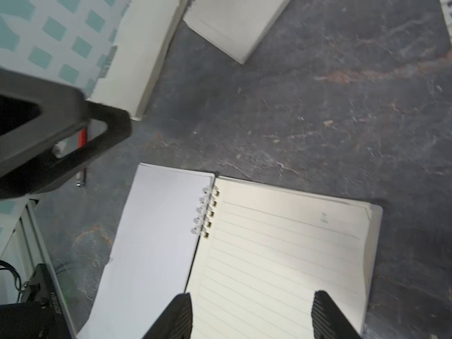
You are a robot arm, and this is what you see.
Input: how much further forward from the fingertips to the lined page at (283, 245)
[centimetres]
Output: 8.8 cm
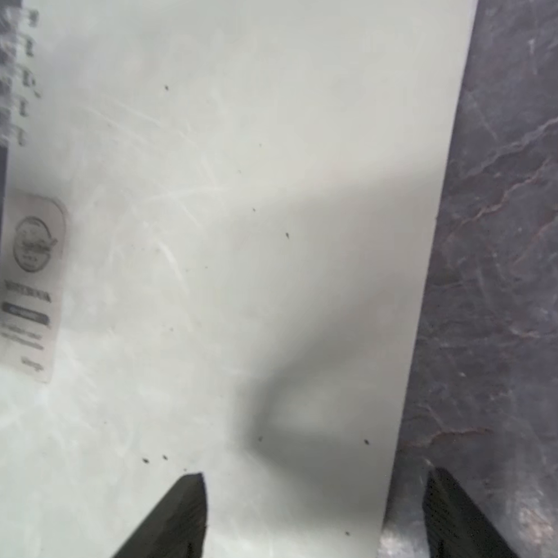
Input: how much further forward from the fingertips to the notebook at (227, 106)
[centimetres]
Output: 7.1 cm
